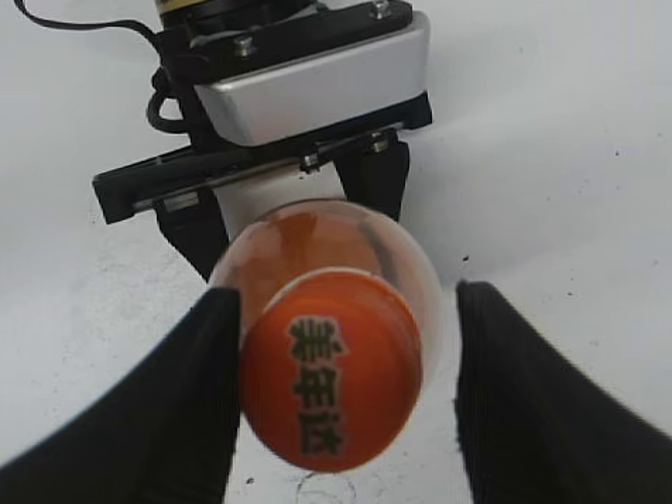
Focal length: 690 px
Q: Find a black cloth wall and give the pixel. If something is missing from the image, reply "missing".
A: missing
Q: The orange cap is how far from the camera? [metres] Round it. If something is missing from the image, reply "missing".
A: 0.11 m
